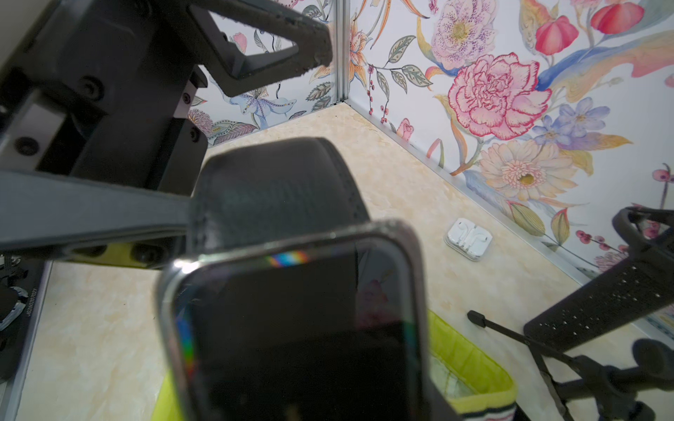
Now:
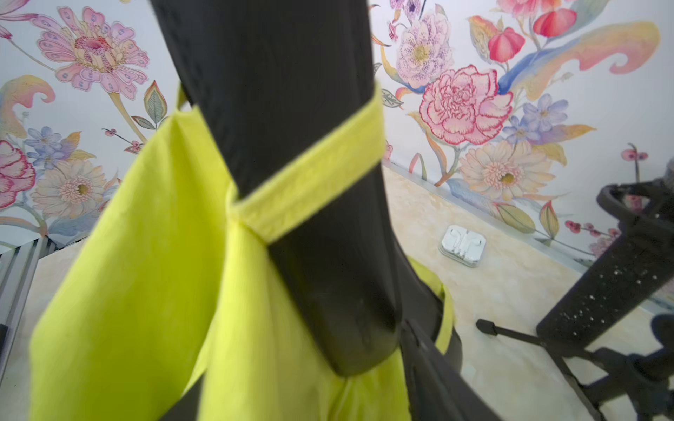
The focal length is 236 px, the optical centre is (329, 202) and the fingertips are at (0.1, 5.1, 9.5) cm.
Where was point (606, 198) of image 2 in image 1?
[622, 221]
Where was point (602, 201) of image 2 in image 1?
[617, 224]
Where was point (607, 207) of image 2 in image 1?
[620, 230]
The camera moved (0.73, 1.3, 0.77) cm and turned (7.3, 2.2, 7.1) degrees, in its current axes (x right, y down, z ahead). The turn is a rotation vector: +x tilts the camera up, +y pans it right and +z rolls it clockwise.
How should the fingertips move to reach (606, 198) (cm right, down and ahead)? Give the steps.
Same point in image 1: (622, 221)
Lens distortion: small, but non-square pixels can throw off triangulation
Depth: about 20.3 cm
Right of the camera = (x - centre x) * depth / focal length = (606 - 329) * 20.3 / 236 = 23.8 cm
Down from the camera = (y - centre y) * depth / focal length = (198 - 202) * 20.3 / 236 = -0.3 cm
From the fingertips = (right, down, depth) - fingertips = (23.8, -0.3, 20.3) - (0.1, 5.1, 9.5) = (23.7, -5.4, 10.8) cm
Would the fingertips close on that exact spot? no
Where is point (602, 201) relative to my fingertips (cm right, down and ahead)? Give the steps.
Same point in image 1: (617, 224)
Lens distortion: small, but non-square pixels can throw off triangulation
Depth: about 20.5 cm
Right of the camera = (x - centre x) * depth / focal length = (602 - 329) * 20.5 / 236 = 23.7 cm
Down from the camera = (y - centre y) * depth / focal length = (201 - 202) * 20.5 / 236 = -0.1 cm
From the fingertips = (right, down, depth) - fingertips = (23.7, -0.1, 20.5) - (0.1, 5.1, 9.5) = (23.6, -5.2, 11.0) cm
Would the fingertips close on that exact spot? no
